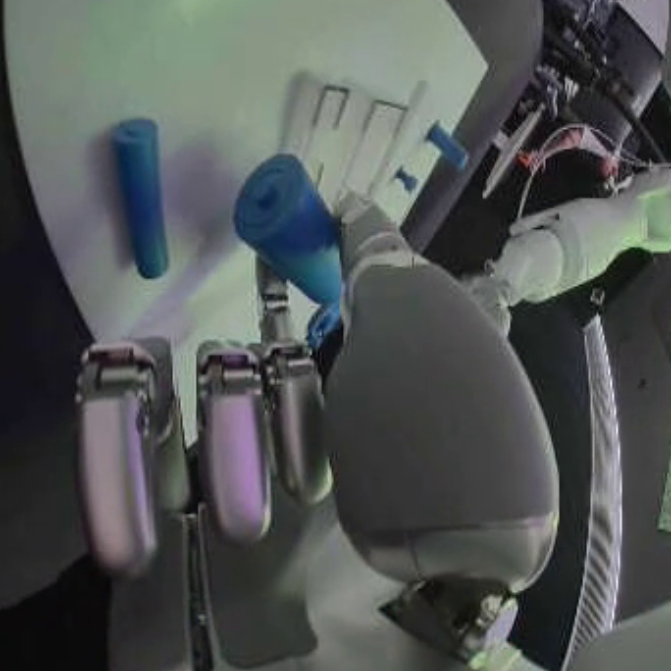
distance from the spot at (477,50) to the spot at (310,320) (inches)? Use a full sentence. A straight line from the spot at (477,50) to the spot at (310,320) would be 12.5 inches long.
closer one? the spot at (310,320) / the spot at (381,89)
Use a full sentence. Between the spot at (310,320) and the spot at (381,89), the one closer to the camera is the spot at (381,89).
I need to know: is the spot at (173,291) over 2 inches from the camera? Yes
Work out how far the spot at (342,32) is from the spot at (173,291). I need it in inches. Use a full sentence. The real-world distance between the spot at (342,32) and the spot at (173,291) is approximately 5.3 inches.
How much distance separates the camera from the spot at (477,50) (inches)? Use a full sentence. From the viewpoint of this photo, the spot at (477,50) is 7.1 inches away.
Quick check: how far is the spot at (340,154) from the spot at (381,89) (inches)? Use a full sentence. The spot at (340,154) and the spot at (381,89) sit about 2.0 inches from each other.
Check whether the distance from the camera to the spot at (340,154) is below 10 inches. Yes
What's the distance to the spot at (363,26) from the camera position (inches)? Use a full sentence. The spot at (363,26) has a depth from the camera of 3.7 inches.
